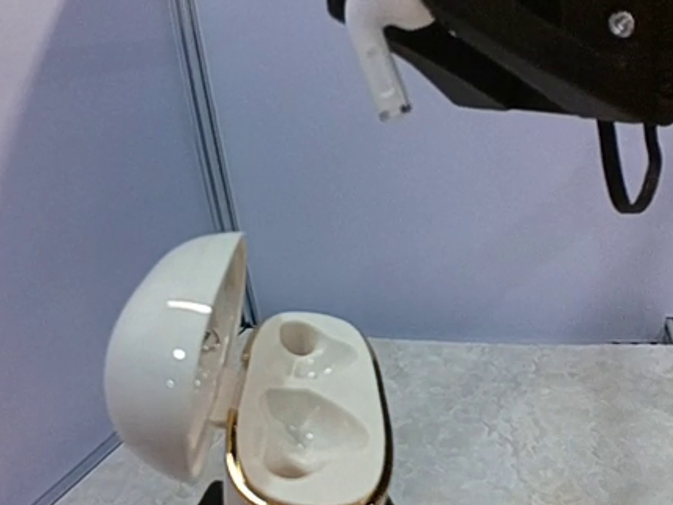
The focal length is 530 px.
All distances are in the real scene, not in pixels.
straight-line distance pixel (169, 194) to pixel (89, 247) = 19 cm
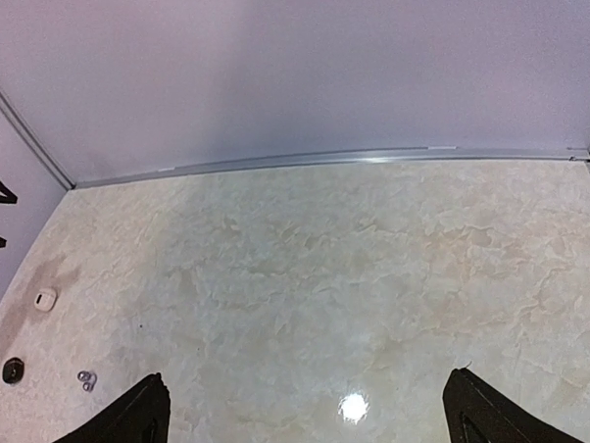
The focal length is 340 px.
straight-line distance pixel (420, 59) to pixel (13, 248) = 95 cm
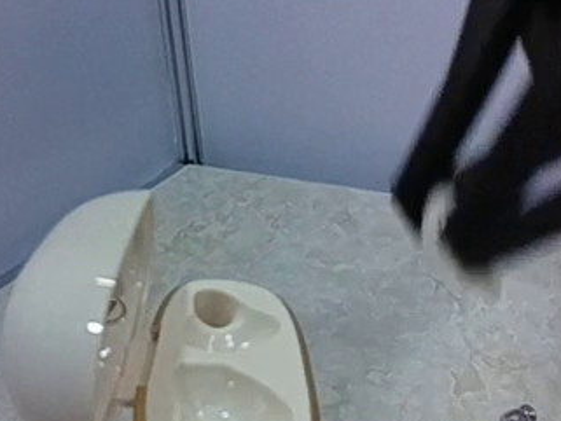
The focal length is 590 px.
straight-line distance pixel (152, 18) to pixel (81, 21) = 16 cm
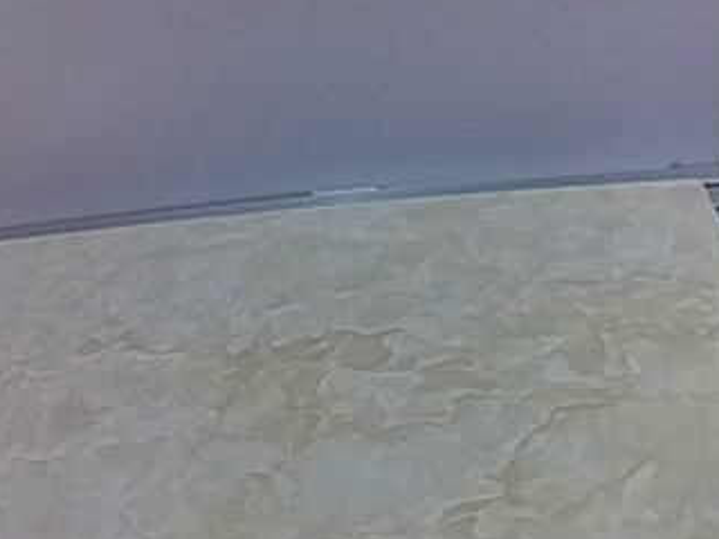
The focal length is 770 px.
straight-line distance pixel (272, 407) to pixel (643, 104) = 29 cm
